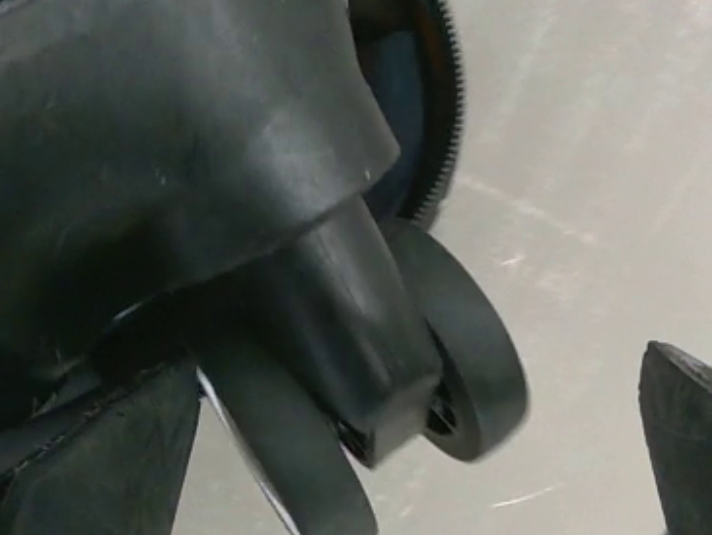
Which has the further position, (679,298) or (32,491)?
(679,298)

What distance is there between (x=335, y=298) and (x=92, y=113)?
0.046 meters

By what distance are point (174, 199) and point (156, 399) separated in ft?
0.120

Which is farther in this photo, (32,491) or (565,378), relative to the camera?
(565,378)

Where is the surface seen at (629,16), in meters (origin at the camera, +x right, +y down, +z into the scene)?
(0.105, -0.096, 0.283)

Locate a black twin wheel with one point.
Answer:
(430, 382)

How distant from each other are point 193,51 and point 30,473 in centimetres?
5.7

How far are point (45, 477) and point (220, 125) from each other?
0.051 meters

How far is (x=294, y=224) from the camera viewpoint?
11.4 centimetres

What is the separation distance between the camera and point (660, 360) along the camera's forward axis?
0.438 ft

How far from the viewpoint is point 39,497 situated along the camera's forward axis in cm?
9.1

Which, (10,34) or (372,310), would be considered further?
(372,310)

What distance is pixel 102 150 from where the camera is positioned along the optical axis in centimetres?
10.8

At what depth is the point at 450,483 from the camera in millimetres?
327

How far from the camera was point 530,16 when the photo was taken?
0.928ft

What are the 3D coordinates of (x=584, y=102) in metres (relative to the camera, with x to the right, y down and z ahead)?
(0.089, -0.064, 0.290)

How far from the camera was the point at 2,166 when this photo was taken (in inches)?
4.21

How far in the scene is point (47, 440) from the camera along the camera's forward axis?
9.8cm
